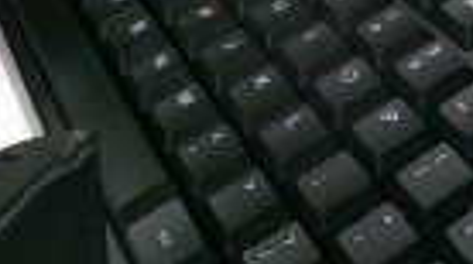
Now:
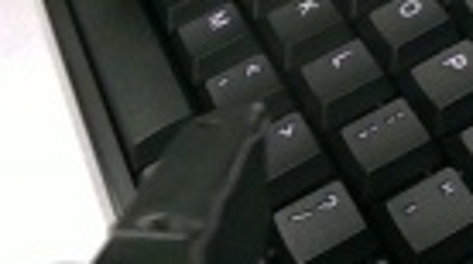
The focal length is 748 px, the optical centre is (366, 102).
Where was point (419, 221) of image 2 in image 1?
[365, 248]
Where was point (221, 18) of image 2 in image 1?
[188, 96]
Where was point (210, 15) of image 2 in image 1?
[178, 94]
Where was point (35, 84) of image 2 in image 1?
hidden
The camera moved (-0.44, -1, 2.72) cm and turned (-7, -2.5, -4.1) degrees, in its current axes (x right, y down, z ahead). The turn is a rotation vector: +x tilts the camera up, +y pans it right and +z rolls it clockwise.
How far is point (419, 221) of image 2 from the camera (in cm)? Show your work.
Match in image 1: (365, 248)
Lens distortion: small
With the camera's turn undone = (365, 248) rotated by (7, 2.5, 4.1) degrees = (390, 156)
Disparity in y = 156 - 221 = -65 px
Pixels from centre = 156 - 102 = 54 px
Depth = (focal length * move down - pixels from centre * move ahead) / disparity = (748 * (-1) - 54 * 2.72) / (-65) = (-748 - 146.88) / (-65) = -894.88 / (-65) = 13.8 cm
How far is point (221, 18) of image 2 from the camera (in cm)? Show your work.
Match in image 1: (188, 96)
Lens distortion: small
With the camera's turn undone = (188, 96) rotated by (7, 2.5, 4.1) degrees = (225, -7)
Disparity in y = -7 - 18 = -25 px
Pixels from centre = -7 - 102 = -109 px
Depth = (focal length * move down - pixels from centre * move ahead) / disparity = (748 * (-1) - (-109) * 2.72) / (-25) = (-748 - (-296.48)) / (-25) = -451.52 / (-25) = 18.1 cm
